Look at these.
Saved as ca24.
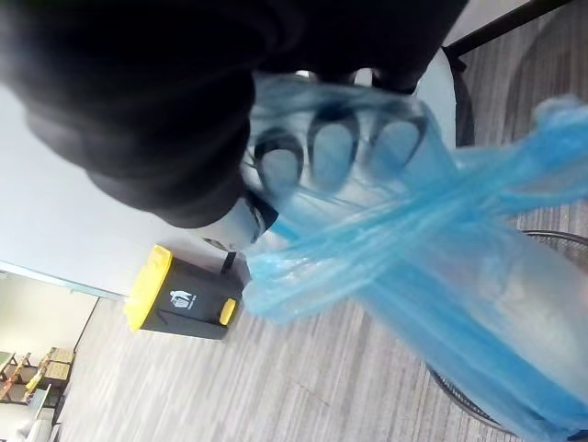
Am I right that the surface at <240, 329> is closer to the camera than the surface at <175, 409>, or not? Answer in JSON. {"value": true}
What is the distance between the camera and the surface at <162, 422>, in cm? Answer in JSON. {"value_cm": 143.9}
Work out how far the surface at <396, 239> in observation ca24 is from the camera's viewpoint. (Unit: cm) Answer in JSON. {"value_cm": 10.9}
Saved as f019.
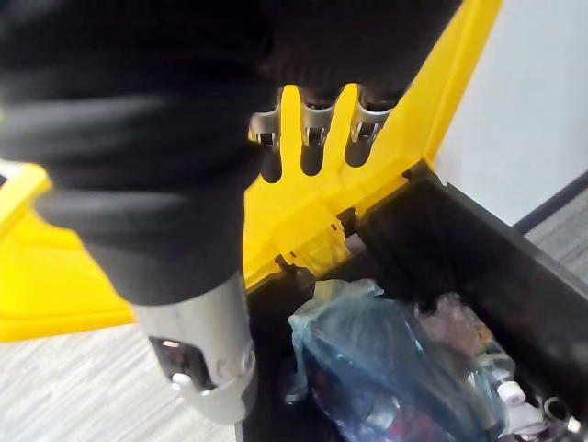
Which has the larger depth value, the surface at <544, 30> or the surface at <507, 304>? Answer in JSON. {"value": "surface at <544, 30>"}
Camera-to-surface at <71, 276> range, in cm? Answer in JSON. {"value_cm": 17.2}
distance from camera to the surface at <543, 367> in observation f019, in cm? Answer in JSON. {"value_cm": 20.0}
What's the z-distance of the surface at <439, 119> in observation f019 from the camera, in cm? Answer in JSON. {"value_cm": 24.4}
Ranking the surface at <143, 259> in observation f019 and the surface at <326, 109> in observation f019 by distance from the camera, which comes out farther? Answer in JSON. {"value": "surface at <326, 109> in observation f019"}
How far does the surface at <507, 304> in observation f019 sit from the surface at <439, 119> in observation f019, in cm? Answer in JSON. {"value_cm": 16.4}
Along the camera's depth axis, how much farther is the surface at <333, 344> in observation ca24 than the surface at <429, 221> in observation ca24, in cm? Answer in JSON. {"value_cm": 70.1}
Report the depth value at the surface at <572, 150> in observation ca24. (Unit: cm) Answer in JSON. {"value_cm": 12.7}
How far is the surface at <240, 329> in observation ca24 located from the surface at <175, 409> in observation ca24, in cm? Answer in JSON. {"value_cm": 61.8}
